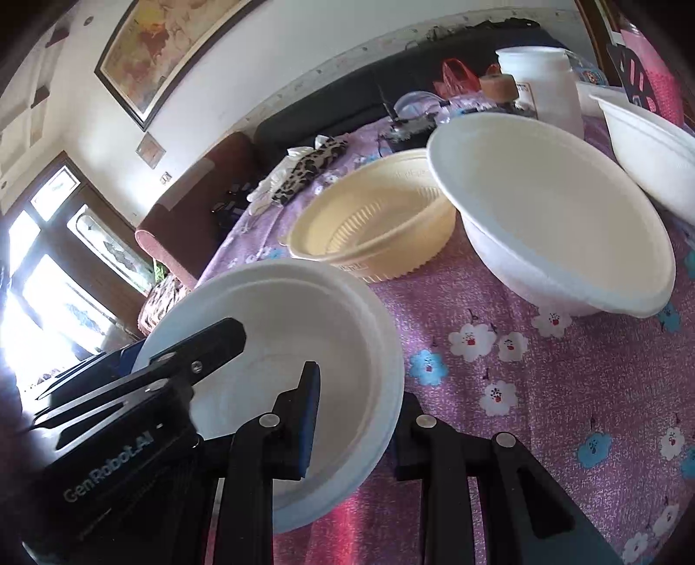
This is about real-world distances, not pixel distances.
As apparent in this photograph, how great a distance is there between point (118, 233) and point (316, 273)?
11.312 ft

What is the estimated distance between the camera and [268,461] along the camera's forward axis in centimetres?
5.9

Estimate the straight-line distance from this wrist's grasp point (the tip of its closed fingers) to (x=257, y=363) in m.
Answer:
0.051

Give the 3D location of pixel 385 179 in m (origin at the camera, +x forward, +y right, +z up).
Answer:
(0.233, 0.040, 0.113)

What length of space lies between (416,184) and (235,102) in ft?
5.897

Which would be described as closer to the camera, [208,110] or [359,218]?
[359,218]

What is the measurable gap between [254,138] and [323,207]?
1.520 metres

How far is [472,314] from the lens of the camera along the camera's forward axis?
0.143 m

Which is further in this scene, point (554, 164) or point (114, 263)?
point (114, 263)

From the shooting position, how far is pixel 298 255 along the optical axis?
0.185 meters

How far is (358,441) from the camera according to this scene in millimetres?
70

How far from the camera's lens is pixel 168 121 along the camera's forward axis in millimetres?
1398

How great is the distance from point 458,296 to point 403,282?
0.139 ft

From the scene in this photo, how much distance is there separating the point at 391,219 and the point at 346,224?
43 millimetres

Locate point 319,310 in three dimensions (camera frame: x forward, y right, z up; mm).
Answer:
(129, -12, -6)

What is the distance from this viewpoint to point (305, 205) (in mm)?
361

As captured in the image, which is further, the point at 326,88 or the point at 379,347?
the point at 326,88

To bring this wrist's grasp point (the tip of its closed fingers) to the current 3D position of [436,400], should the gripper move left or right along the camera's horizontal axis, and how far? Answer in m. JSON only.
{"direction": "right", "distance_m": 0.048}

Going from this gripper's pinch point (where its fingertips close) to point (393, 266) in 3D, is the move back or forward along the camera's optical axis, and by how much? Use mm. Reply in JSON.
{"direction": "forward", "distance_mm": 35}

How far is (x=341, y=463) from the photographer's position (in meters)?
0.066

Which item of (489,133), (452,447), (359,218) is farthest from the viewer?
(359,218)

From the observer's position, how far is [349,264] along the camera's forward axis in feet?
0.517

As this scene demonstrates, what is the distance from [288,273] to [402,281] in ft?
0.280

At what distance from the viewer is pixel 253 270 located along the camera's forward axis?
137mm

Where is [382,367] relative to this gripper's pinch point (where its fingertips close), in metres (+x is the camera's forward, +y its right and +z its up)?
(-0.042, 0.012, 0.013)

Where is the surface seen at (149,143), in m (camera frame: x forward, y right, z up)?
(1.561, -1.685, 1.355)

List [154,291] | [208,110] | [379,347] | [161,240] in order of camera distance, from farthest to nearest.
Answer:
[154,291] → [208,110] → [161,240] → [379,347]
